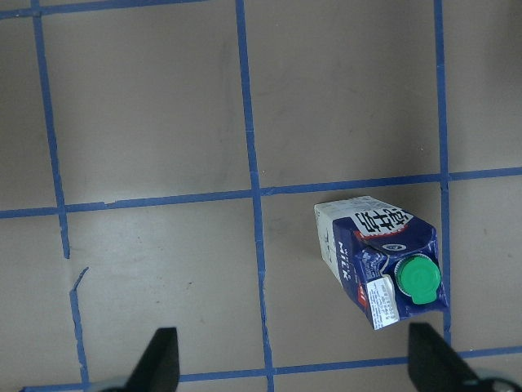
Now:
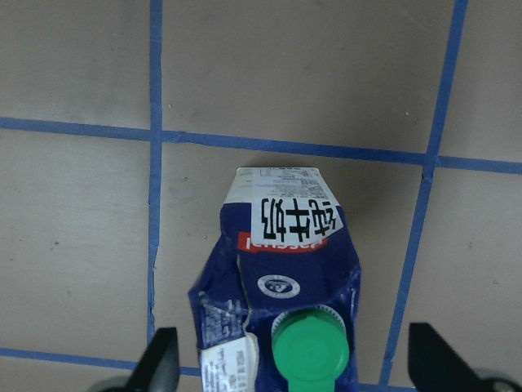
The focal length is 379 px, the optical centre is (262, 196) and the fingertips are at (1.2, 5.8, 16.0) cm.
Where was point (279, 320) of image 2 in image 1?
[399, 264]
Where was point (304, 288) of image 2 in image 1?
[408, 245]
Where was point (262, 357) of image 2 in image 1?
[394, 286]
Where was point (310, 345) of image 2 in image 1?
[419, 273]
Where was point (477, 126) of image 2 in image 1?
[469, 149]
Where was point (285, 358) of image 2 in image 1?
[408, 282]
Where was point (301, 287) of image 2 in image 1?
[406, 246]
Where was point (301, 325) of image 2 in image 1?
[412, 262]
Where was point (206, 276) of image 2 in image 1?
[355, 248]
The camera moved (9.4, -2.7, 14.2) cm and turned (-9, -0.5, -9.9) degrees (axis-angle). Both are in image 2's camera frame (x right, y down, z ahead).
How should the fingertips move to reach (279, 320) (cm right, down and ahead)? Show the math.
Match in image 1: (399, 264)
Lens distortion: small
With the camera's turn undone = (399, 264) rotated by (9, 0.5, 9.9) degrees = (391, 226)
Parallax in x = 391 - 279 = 112 px
Pixels from centre = 391 - 262 = 129 px
Depth = (focal length * move right - pixels from centre * move ahead) / parallax = (379 * 9.4 - 129 * 14.2) / 112 = (3562.6 - 1831.8) / 112 = 1730.8 / 112 = 15.5 cm
Right of the camera = (x - centre x) * depth / focal length = (279 - 262) * 15.5 / 379 = 0.7 cm
Down from the camera = (y - centre y) * depth / focal length = (320 - 196) * 15.5 / 379 = 5.1 cm
From the fingertips = (right, down, depth) - fingertips = (0.7, 5.1, 15.5) - (1.2, 5.8, 16.0) = (-0.5, -0.7, -0.5) cm
Would closing now pinch that exact spot? yes
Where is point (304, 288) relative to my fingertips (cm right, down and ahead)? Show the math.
Match in image 1: (408, 245)
Lens distortion: small
With the camera's turn undone = (408, 245) rotated by (9, 0.5, 9.9) degrees = (404, 210)
Parallax in x = 404 - 304 = 100 px
Pixels from centre = 404 - 262 = 142 px
Depth = (focal length * move right - pixels from centre * move ahead) / parallax = (379 * 9.4 - 142 * 14.2) / 100 = (3562.6 - 2016.4) / 100 = 1546.2 / 100 = 15.5 cm
Right of the camera = (x - centre x) * depth / focal length = (304 - 262) * 15.5 / 379 = 1.7 cm
Down from the camera = (y - centre y) * depth / focal length = (288 - 196) * 15.5 / 379 = 3.8 cm
From the fingertips = (right, down, depth) - fingertips = (1.7, 3.8, 15.5) - (1.2, 5.8, 16.0) = (0.5, -2.0, -0.5) cm
Would closing now pinch that exact spot? no
